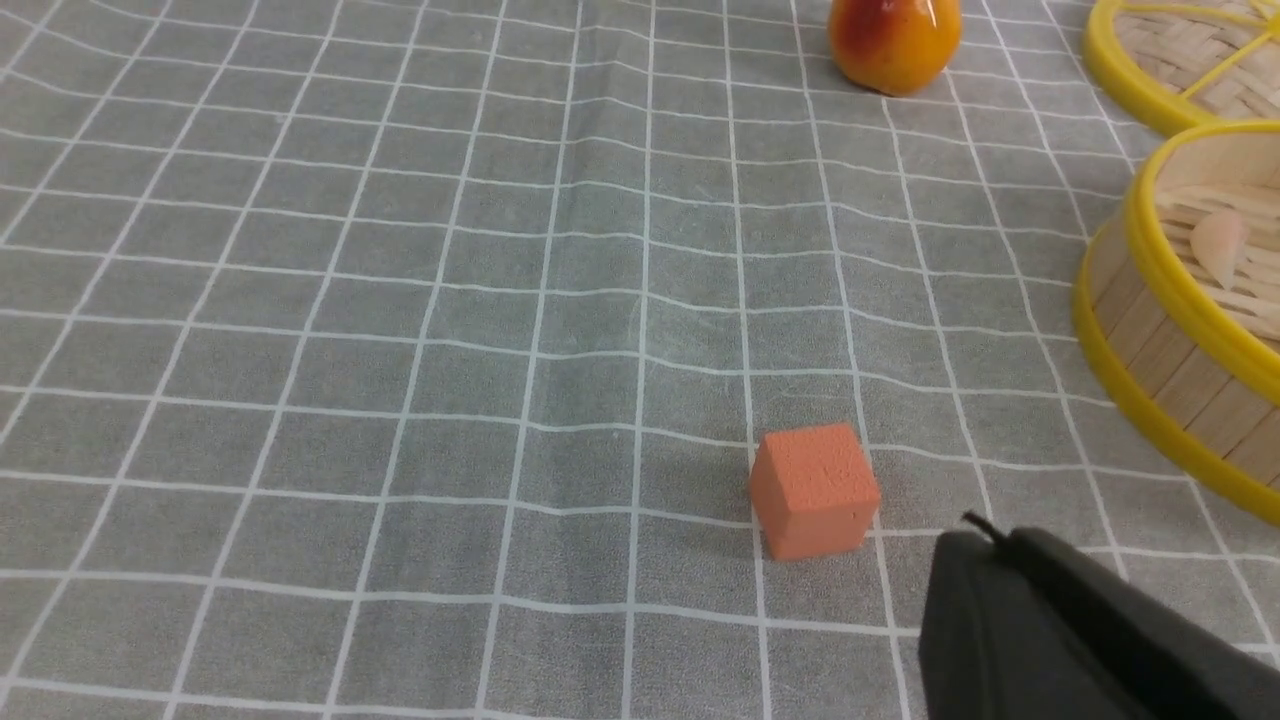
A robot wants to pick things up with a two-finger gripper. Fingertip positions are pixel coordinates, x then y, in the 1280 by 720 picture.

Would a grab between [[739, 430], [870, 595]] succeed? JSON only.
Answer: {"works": true}

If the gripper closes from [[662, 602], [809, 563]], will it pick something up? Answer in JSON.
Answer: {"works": false, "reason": "finger_hits_object"}

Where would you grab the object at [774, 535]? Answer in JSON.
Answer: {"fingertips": [[715, 512], [890, 495]]}

